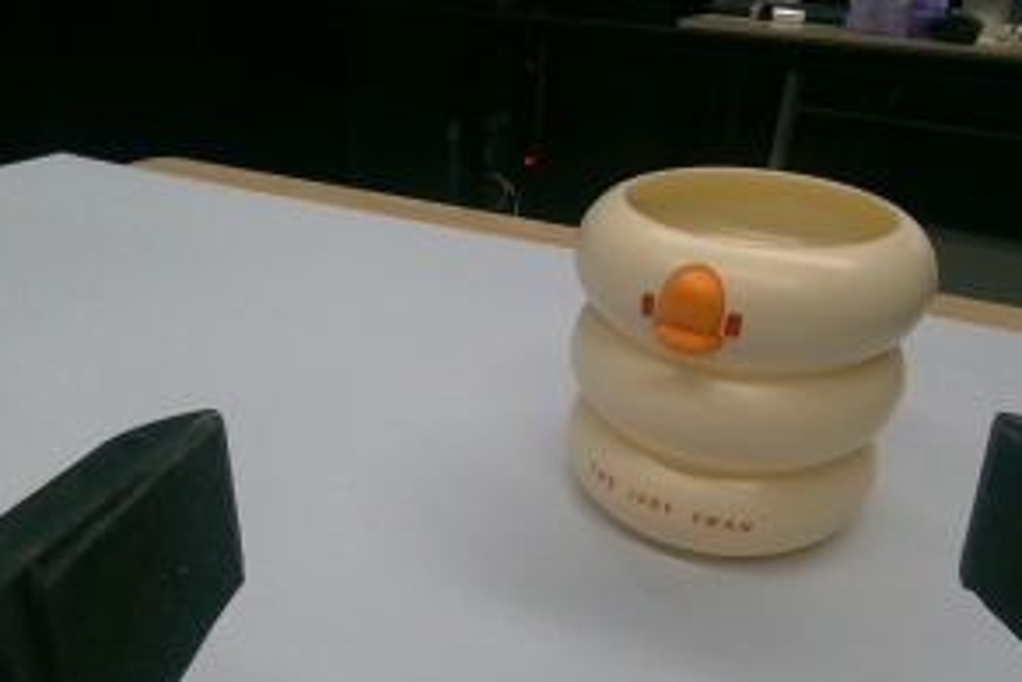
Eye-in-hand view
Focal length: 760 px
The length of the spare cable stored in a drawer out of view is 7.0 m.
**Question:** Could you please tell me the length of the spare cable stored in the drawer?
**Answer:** The spare cable is 7.0 m long.

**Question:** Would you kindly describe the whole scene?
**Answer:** A cream-coloured, rounded container with an orange beak-like decoration stands on a white surface with a light brown edge. Two dark gripper jaws appear at the left and right sides of the view. The background is mostly dark, with a small red light and another surface holding some items at the upper right.

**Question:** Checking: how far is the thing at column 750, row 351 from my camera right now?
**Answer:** 19.1 cm

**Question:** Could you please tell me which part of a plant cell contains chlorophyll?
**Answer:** Chlorophyll is contained in the chloroplasts.

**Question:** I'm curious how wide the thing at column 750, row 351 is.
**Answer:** 9.6 cm

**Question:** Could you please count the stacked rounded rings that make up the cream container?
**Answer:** The cream container is made up of three stacked rounded rings.

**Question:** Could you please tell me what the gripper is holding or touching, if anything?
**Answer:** The gripper doesn't appear to be holding or touching anything, as its jaws are open.

